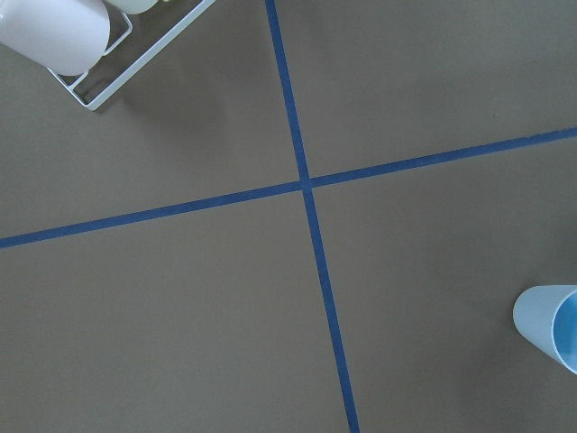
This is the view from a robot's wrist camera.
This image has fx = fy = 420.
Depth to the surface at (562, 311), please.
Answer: 41.1 centimeters.
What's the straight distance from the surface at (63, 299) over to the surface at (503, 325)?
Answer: 44.4 centimeters.
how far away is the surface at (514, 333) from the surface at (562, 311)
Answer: 5.0 centimeters.
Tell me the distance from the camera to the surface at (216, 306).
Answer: 42.3 centimeters.
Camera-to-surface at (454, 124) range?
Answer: 43.0 centimeters.
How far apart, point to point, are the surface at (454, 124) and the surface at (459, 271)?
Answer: 14.9 centimeters.
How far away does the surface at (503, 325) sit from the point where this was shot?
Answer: 41.9 centimeters.
